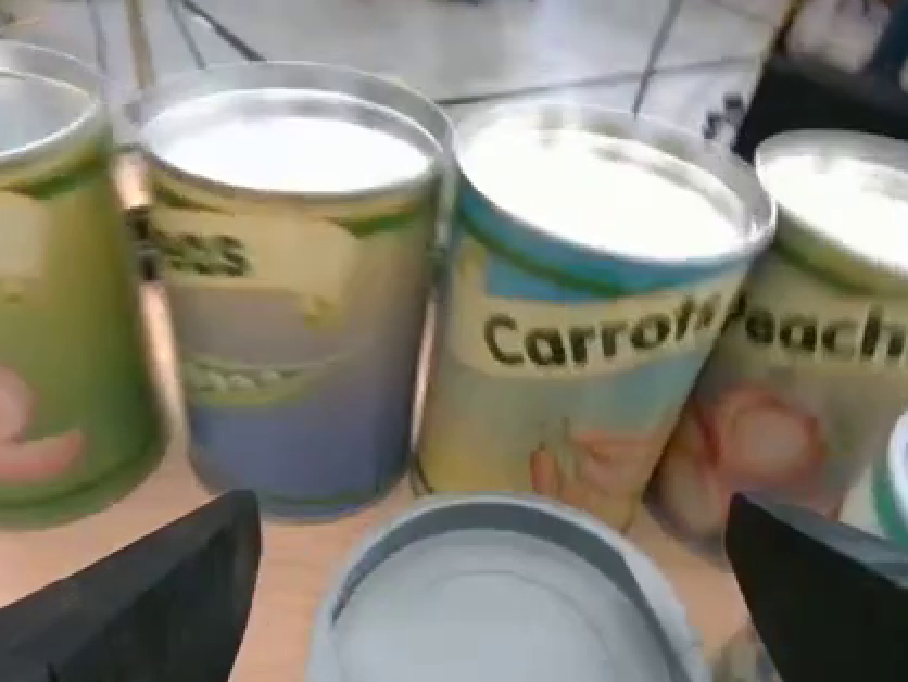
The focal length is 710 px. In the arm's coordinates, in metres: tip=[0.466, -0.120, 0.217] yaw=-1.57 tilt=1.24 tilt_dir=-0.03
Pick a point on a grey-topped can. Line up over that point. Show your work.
Grey-topped can: at (507, 639)
Spot straight below the gripper: (489, 590)
Gap right in the picture ≈ 0.002 m
Gap up in the picture ≈ -0.008 m
Picture right, in the arm's axes = (cos(yaw), sin(yaw)) = (cos(-1.57), sin(-1.57)) = (0.001, -1.000)
Picture up, in the arm's axes = (-sin(yaw), cos(yaw)) = (1.000, 0.001)
Move = gap right × picture right + gap up × picture up = 0.002 × (0.001, -1.000) + (-0.008) × (1.000, 0.001) = (-0.008, -0.002) m
Goal = tip + move = (0.466, -0.120) + (-0.008, -0.002) = (0.458, -0.122) m
Length of the move = √((-0.008)² + (-0.002)²) = 0.008 m
Already lined up (within 0.02 m)? 0.008 < 0.02, so yes
